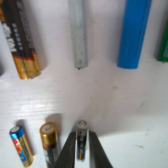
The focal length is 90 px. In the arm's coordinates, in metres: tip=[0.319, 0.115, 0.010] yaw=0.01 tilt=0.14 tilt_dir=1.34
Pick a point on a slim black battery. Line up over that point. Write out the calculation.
Slim black battery: at (81, 145)
Going straight down, the gripper lands at: (81, 137)
Gap right in the image: about 0.000 m
Gap up in the image: about 0.000 m
Image right, in the arm's axes = (cos(yaw), sin(yaw)) = (cos(0.01), sin(0.01)) = (1.000, 0.010)
Image up, in the arm's axes = (-sin(yaw), cos(yaw)) = (-0.010, 1.000)
Move = gap right * image right + gap up * image up = 0.000 * (1.000, 0.010) + 0.000 * (-0.010, 1.000) = (0.000, 0.000) m
Target = tip + move = (0.319, 0.115) + (0.000, 0.000) = (0.319, 0.115) m
Length of the move = sqrt(0.000^2 + 0.000^2) = 0.000 m
Lined up already (within 0.02 m)? 0.000 < 0.02, so yes
